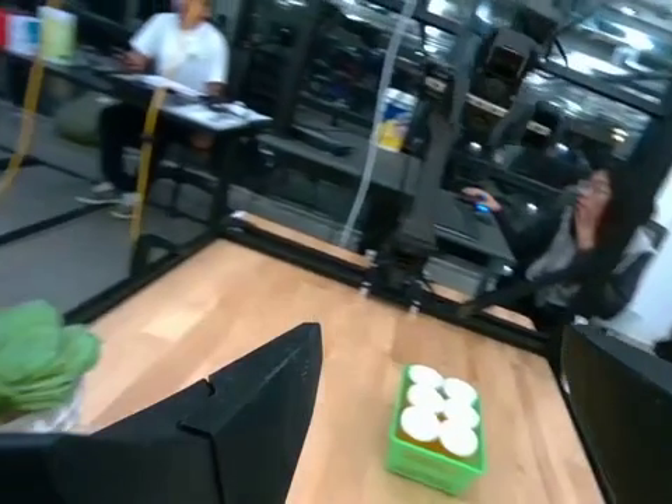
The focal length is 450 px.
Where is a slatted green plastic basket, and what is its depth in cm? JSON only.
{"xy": [424, 466], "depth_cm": 51.7}
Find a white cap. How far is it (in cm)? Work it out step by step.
Position in the image: (422, 422)
Endpoints: (400, 417), (439, 430)
Size in pixels = √((439 - 400)² + (430 - 417)²) = 41 px
Physical size ≈ 4.6 cm
Depth = focal length × physical size / size in pixels = 450 × 4.6 / 41 = 50.5 cm
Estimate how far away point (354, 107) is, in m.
3.15
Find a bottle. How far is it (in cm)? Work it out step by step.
Position in the image: (458, 440)
Endpoints: (458, 423), (458, 458)
Size in pixels = 458 - 423 = 35 px
Physical size ≈ 3.9 cm
Depth = focal length × physical size / size in pixels = 450 × 3.9 / 35 = 50.1 cm
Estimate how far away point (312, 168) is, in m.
1.26
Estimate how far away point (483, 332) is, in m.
0.95
